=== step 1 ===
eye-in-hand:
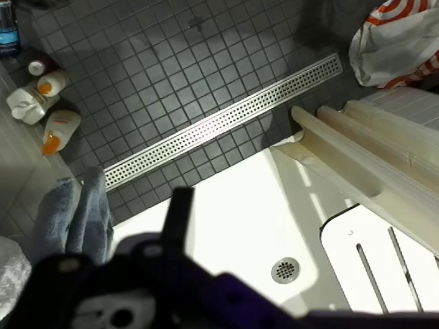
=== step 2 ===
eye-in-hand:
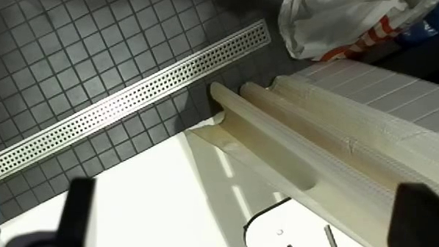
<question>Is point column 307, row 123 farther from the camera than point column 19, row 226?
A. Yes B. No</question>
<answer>B</answer>
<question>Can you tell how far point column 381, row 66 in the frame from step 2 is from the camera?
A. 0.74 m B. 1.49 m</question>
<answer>B</answer>
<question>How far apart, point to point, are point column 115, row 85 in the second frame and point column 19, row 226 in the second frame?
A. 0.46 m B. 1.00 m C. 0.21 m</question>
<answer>A</answer>
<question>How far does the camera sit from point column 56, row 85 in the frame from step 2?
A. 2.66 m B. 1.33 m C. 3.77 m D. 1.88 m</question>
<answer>B</answer>
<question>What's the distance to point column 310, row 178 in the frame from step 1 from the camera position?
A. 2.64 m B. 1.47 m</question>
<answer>B</answer>
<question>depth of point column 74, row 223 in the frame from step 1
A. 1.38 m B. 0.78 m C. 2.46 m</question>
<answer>B</answer>
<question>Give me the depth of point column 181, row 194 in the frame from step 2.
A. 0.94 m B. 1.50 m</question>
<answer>B</answer>
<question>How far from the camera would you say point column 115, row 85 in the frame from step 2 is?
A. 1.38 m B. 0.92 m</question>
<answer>A</answer>
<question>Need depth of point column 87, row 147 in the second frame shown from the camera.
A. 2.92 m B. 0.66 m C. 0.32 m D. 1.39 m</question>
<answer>D</answer>
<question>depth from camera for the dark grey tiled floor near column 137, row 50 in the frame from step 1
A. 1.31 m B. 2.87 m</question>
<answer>A</answer>
